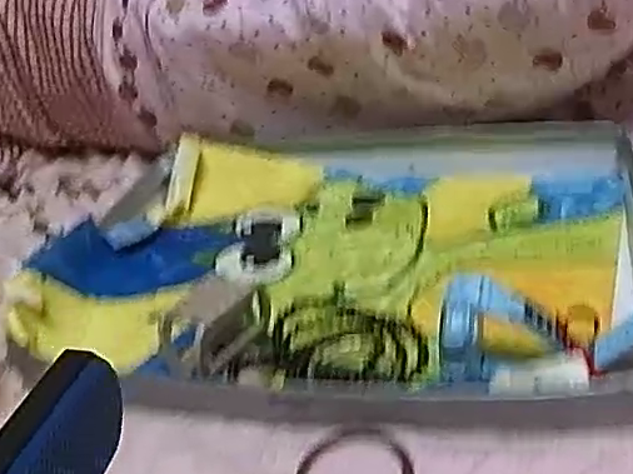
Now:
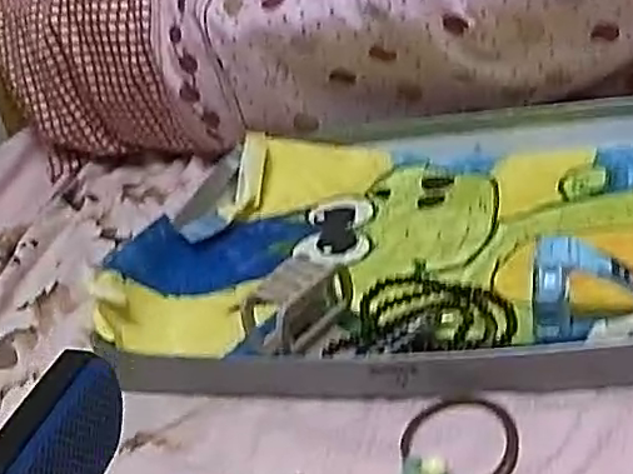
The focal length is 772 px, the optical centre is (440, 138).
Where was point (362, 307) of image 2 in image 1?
[276, 328]
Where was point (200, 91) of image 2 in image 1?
[139, 90]
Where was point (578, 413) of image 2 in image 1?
[476, 461]
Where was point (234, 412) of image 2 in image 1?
[137, 429]
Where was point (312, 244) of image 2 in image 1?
[235, 257]
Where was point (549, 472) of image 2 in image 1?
out of view
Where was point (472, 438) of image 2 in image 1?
out of view
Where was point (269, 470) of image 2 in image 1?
out of view
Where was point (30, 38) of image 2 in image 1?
out of view
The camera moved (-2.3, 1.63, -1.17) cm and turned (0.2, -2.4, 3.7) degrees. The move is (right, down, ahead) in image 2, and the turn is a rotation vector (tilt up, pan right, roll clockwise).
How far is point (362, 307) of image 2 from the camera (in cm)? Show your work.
Match in image 1: (276, 328)
Lens distortion: too large to triangulate
Depth by eye ≈ 43.1 cm
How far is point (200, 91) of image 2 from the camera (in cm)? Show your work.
Match in image 1: (139, 90)
Lens distortion: too large to triangulate
Depth by eye ≈ 59.2 cm
